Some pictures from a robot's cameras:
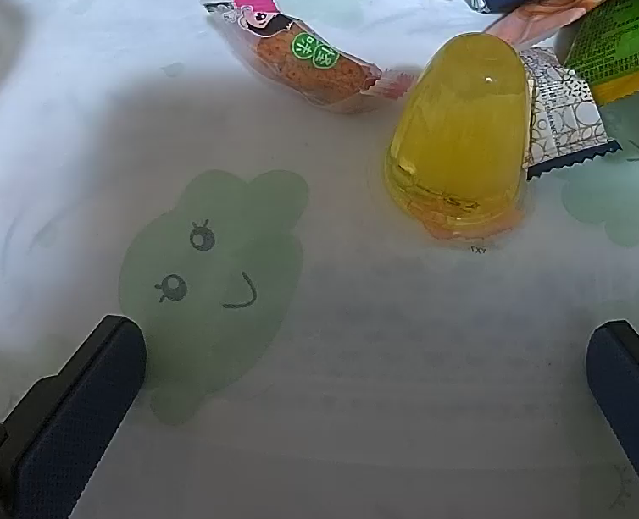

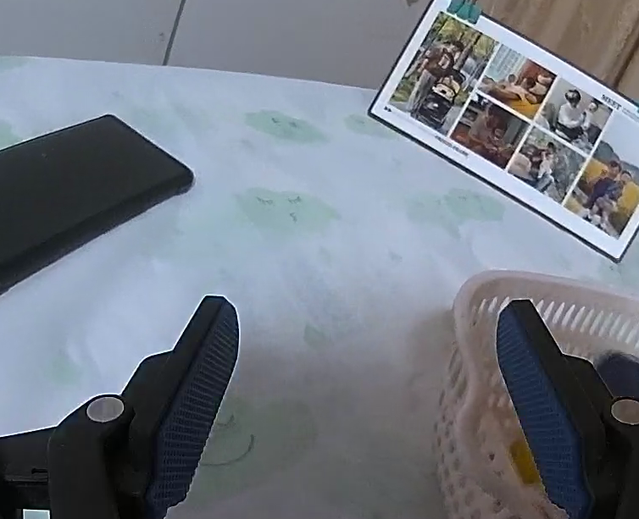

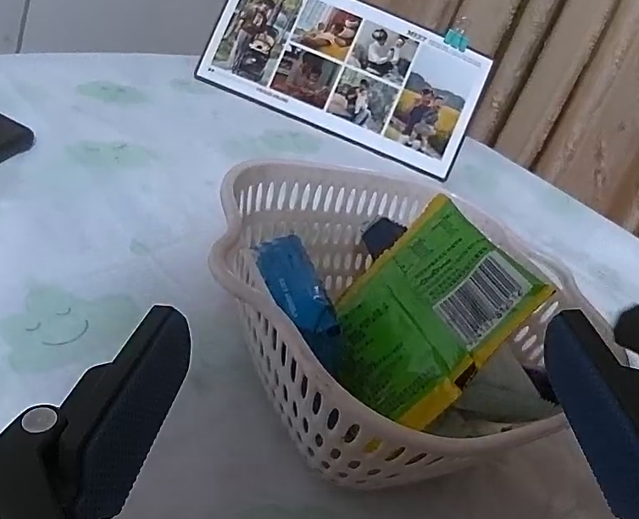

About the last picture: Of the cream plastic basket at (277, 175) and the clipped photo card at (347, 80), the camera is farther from the clipped photo card.
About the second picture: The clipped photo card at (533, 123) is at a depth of 45 centimetres.
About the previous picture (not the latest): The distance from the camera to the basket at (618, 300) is 22 centimetres.
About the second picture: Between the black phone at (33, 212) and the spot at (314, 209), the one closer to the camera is the black phone at (33, 212).
